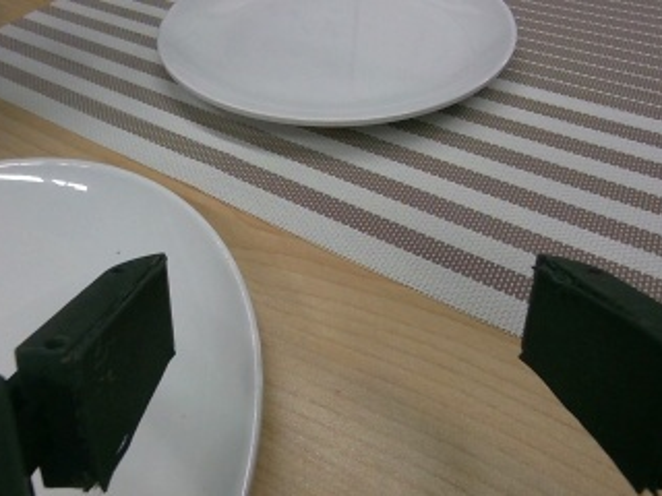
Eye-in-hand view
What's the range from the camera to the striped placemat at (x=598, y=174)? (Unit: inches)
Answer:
Somewhere near 8.0 in.
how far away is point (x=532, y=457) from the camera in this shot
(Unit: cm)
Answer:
13.1 cm or so.
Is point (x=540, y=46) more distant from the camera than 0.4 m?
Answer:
No
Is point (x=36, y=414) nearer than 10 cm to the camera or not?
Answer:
Yes
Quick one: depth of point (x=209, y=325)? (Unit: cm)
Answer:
Roughly 13.8 cm from the viewpoint.
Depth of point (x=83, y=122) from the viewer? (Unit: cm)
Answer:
That's 22.9 cm.
